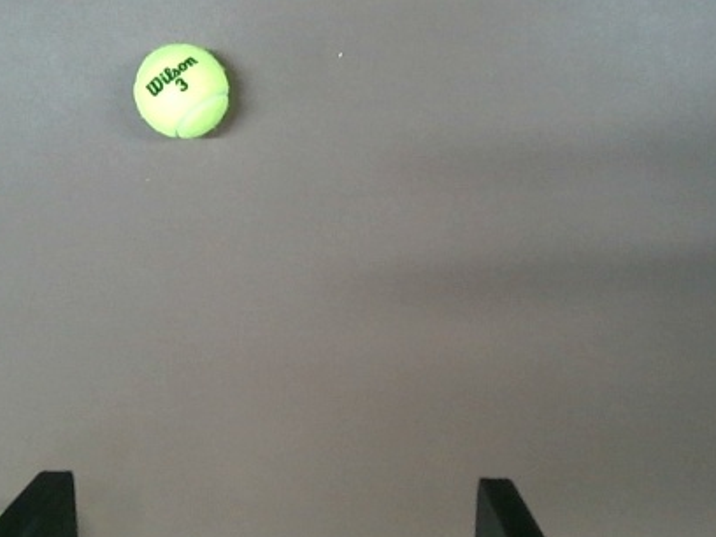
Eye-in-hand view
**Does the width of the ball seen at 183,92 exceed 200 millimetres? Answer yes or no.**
No.

